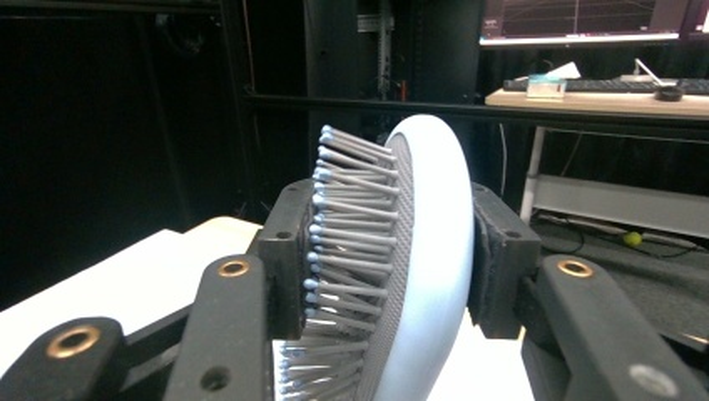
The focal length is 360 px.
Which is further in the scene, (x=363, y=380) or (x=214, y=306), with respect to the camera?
(x=363, y=380)

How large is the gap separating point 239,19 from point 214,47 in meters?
0.146

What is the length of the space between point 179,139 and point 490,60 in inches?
54.65

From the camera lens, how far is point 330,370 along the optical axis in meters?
0.092

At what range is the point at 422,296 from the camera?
0.078 m

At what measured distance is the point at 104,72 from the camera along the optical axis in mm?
1054

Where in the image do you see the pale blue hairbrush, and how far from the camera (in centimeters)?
(402, 258), 8.4 centimeters

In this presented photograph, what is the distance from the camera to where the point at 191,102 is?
1.316 metres

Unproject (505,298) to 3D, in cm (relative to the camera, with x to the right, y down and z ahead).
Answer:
(3.4, 2.2, 8.0)

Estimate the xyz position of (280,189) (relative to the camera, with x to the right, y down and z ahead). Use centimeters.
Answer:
(-30.2, -4.3, 149.7)

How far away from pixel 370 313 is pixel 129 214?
133.6cm

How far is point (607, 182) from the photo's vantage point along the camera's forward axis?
1.411 metres

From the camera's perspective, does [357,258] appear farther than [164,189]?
No

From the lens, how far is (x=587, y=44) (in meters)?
1.207

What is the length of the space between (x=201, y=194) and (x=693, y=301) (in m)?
1.905

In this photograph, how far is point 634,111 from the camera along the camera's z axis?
0.836 m

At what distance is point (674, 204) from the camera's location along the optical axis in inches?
51.30
